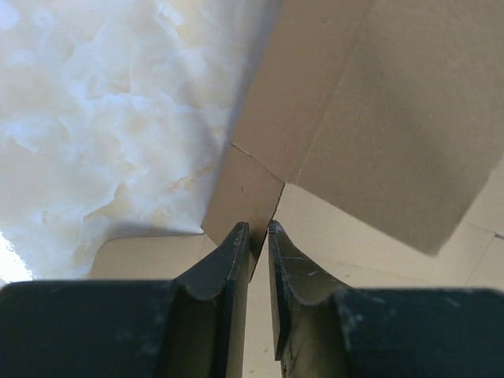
Operator: Is the cardboard at (x=373, y=110) on the left or right of the gripper as seen in the photo?
Robot: Hmm, right.
Operator: Along the gripper's pointing direction, how far is the fingertip plane from the cardboard at (x=373, y=110)? Measure in centimetres.
Robot: Estimated 1.3 cm.
